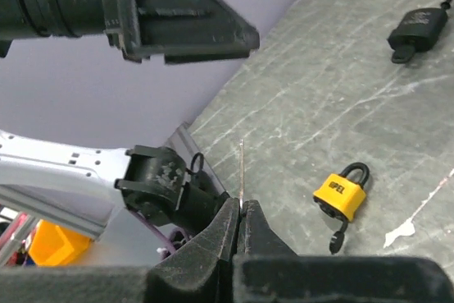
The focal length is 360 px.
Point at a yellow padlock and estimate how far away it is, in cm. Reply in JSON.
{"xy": [339, 196], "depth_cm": 37.3}
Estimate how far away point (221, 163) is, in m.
0.605
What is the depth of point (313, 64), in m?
0.570
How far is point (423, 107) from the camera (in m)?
0.392
